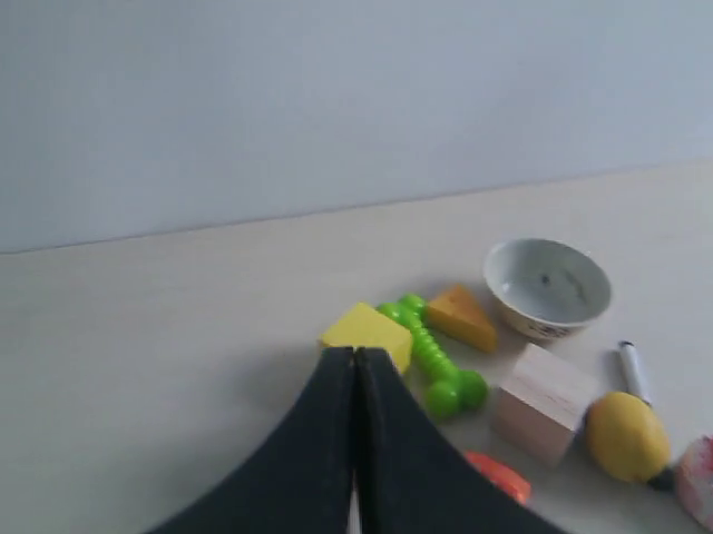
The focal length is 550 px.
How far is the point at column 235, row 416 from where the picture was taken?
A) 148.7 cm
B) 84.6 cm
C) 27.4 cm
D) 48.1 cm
D
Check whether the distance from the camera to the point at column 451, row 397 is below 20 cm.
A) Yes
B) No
B
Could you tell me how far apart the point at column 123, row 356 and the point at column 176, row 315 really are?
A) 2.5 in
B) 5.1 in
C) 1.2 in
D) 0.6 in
A
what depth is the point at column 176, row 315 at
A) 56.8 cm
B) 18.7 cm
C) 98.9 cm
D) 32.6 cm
A
